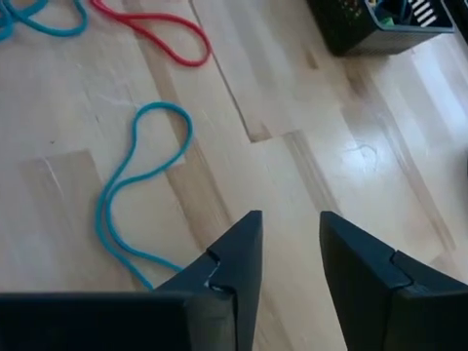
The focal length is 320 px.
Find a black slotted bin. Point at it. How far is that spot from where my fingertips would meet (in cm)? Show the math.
Where the fingertips would meet: pixel (299, 227), depth ≈ 10.9 cm
Black slotted bin: pixel (355, 34), depth ≈ 23.7 cm
Ahead = object depth - fingertip depth = 23.7 - 10.9 = 12.8 cm
Right of the fingertips ≈ 5.4 cm
Down from the fingertips ≈ -12.2 cm
Distance = sqrt(ahead^2 + right^2 + down^2) = sqrt(12.8^2 + 5.4^2 + (-12.2)^2) = 18.5 cm
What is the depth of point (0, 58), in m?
0.148
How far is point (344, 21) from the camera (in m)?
0.240
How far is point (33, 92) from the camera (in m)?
0.151
